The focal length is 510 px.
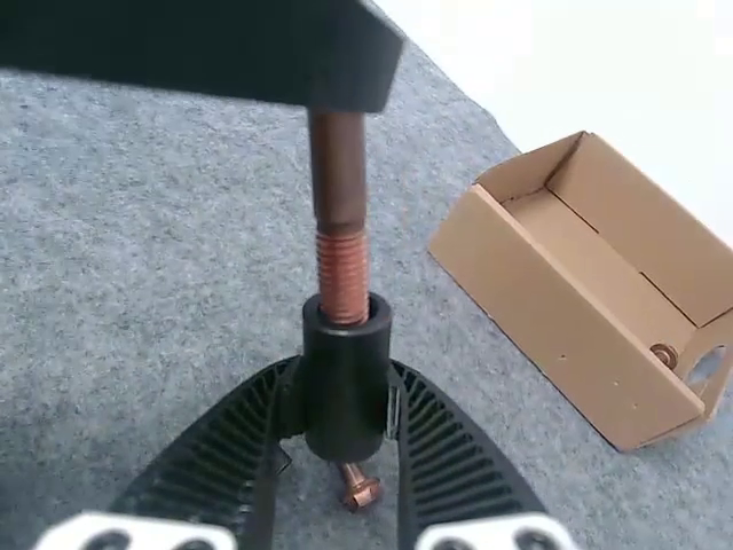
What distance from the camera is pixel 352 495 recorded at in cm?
24.0

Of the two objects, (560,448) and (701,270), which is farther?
(701,270)

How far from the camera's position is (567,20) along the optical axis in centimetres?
46.1

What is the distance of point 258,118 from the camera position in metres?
0.395

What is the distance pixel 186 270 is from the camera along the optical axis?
0.294m

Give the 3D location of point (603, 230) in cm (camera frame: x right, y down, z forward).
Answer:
(20.6, -4.1, 47.4)

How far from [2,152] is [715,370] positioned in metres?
0.461

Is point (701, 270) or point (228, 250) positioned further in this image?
point (701, 270)

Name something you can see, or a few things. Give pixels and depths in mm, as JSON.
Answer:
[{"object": "black sleeve", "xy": [344, 367], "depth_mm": 102}]

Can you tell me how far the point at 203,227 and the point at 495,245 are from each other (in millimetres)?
182

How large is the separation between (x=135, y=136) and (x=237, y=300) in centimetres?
13.8

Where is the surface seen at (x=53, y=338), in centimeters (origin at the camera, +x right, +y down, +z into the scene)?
(-15.3, 3.0, 24.5)

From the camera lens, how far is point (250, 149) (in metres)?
0.369

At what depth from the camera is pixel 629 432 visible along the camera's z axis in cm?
31.8

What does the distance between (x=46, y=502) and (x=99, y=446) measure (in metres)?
0.028

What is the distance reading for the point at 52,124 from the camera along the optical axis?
319mm

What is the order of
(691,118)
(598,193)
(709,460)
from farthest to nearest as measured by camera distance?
(598,193)
(691,118)
(709,460)

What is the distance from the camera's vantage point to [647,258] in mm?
458
